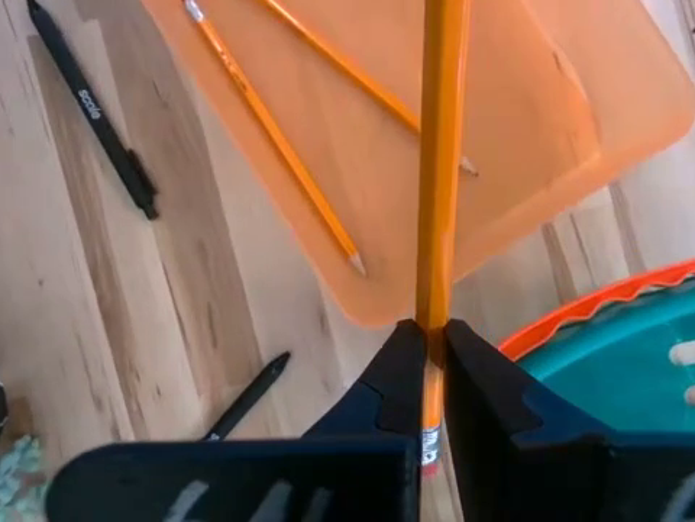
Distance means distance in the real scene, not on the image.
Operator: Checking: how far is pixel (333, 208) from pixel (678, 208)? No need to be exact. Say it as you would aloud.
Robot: Twenty centimetres.
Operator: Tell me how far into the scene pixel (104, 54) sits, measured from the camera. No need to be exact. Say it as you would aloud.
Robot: Twenty-eight centimetres.
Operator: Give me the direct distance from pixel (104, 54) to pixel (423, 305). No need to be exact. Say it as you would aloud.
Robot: Twenty-seven centimetres.
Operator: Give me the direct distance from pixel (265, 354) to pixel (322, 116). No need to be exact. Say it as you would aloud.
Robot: Fourteen centimetres.
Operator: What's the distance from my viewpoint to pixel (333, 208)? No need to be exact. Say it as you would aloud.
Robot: Twenty-seven centimetres.
